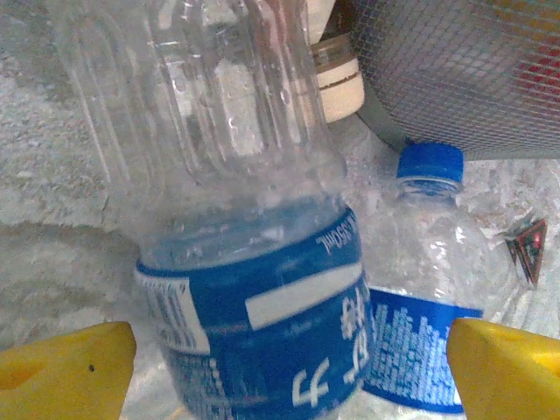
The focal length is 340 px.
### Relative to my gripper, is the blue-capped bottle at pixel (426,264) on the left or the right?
right

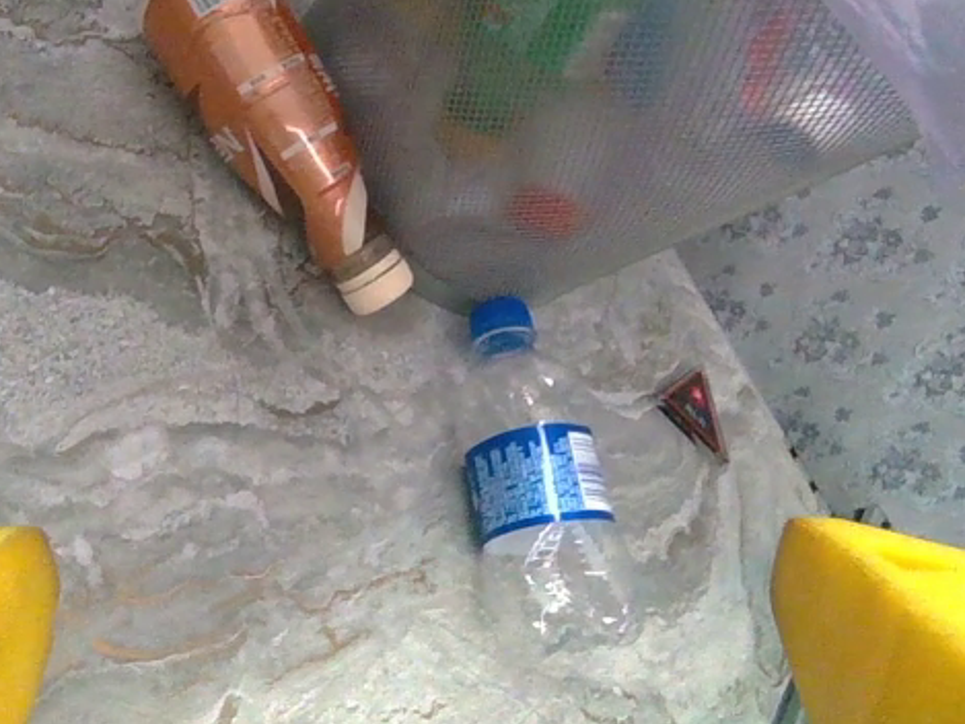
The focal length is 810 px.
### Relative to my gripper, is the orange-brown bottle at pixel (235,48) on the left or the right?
left

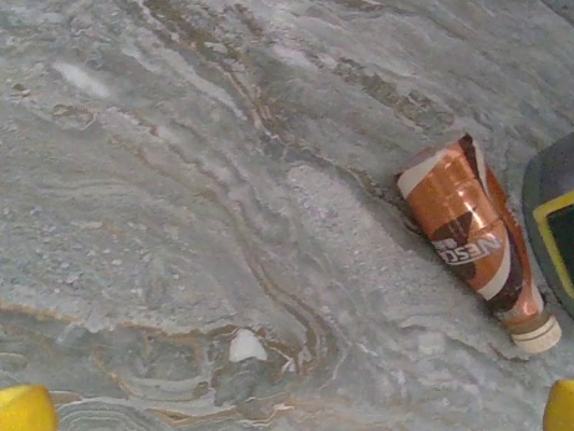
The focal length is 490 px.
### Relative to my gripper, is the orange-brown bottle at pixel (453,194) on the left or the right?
right

